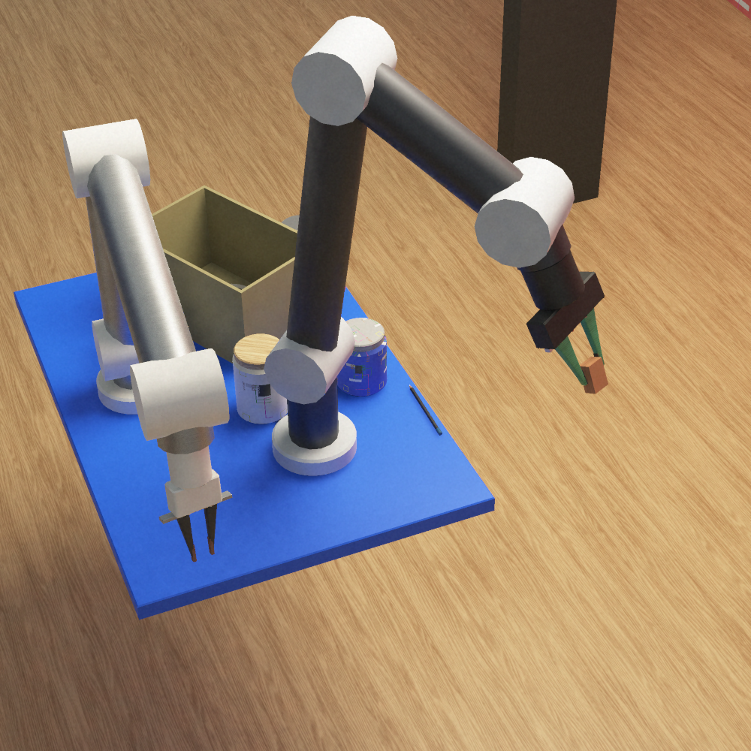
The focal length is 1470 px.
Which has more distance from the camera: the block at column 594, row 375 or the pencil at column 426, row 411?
the pencil
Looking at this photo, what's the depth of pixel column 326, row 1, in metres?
approx. 5.47 metres
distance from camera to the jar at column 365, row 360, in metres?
approx. 2.47 metres
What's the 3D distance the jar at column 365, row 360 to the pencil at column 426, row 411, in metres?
approx. 0.13 metres
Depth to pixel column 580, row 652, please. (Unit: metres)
approx. 3.01 metres
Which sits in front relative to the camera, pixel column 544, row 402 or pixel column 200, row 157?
pixel column 544, row 402
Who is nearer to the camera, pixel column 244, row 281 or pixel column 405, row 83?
pixel column 405, row 83
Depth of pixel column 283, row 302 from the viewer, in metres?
approx. 2.57 metres
